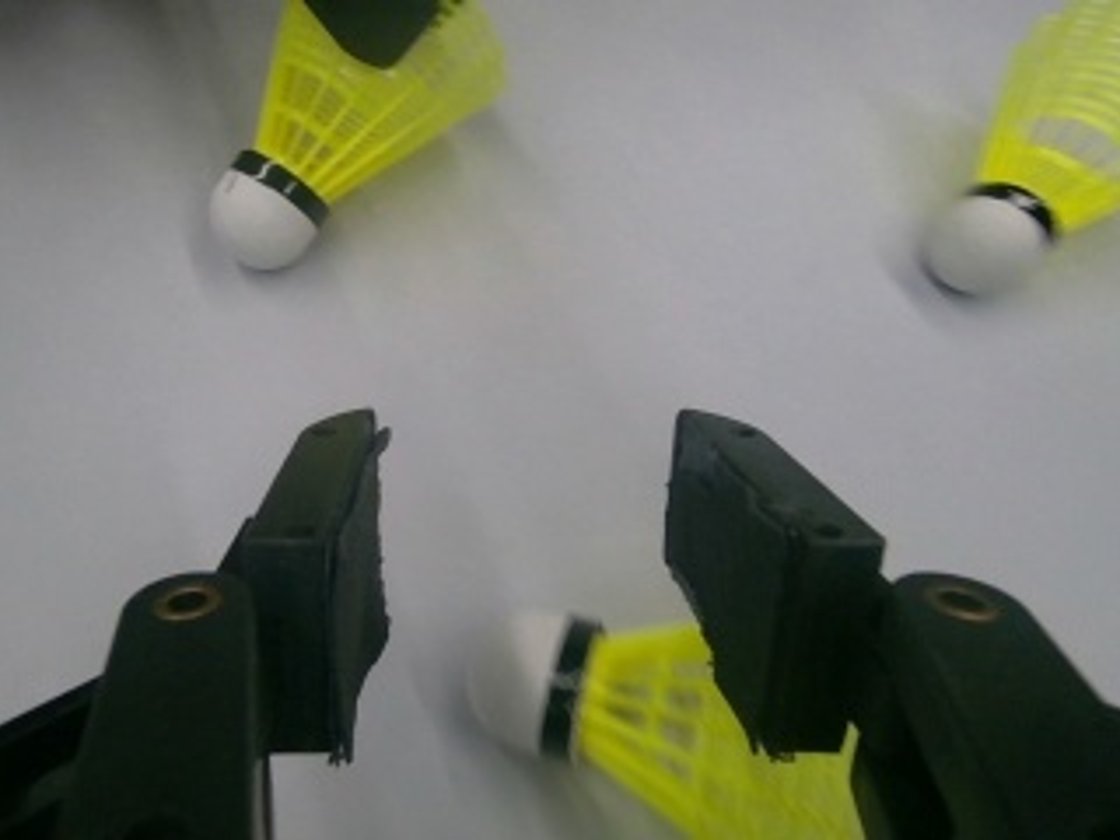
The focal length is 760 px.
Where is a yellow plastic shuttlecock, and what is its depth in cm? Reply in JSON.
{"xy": [1097, 124], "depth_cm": 20.5}
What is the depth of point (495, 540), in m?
0.177
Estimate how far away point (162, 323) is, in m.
0.195
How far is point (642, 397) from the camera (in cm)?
19.8
